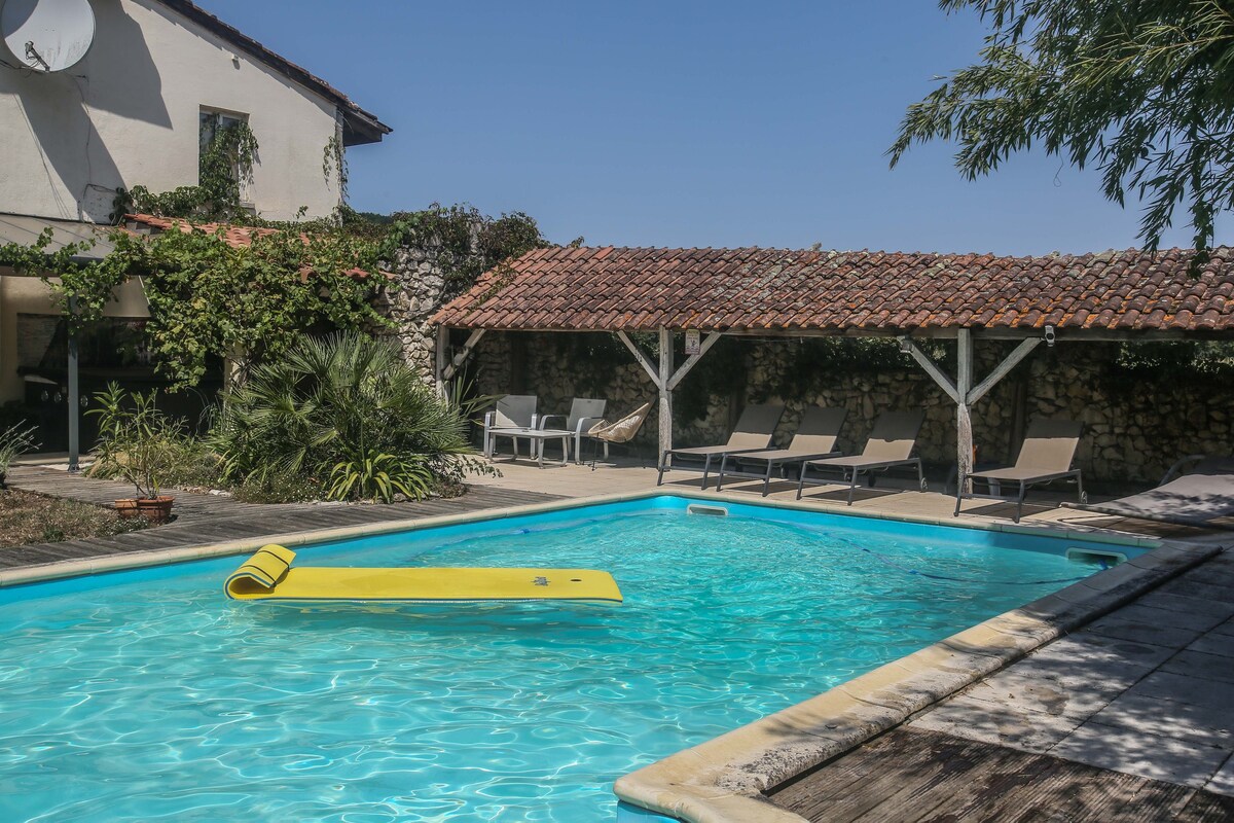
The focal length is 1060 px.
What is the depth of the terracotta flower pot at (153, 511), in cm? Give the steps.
Endpoints: (136, 506), (173, 506)
Physical size ≈ 33.0 cm
Size in the image = 173 - 136 = 37 px
Depth = focal length · physical size / size in the image = 1060 · 33.0 / 37 = 945.4 cm
